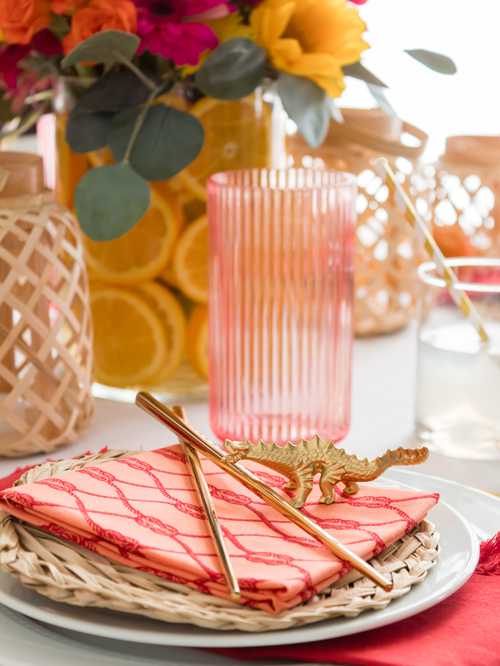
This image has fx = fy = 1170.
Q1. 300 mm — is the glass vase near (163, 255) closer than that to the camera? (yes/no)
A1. No

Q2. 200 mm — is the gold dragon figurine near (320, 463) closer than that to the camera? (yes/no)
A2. No

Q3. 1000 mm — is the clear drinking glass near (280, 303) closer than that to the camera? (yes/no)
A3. Yes

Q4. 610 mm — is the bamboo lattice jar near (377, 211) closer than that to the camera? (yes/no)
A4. No

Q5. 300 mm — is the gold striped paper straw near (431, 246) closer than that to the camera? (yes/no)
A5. No

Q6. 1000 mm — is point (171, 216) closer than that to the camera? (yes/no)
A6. Yes

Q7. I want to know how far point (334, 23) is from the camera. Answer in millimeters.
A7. Around 628 mm

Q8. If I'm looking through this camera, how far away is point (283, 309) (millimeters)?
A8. Around 623 mm

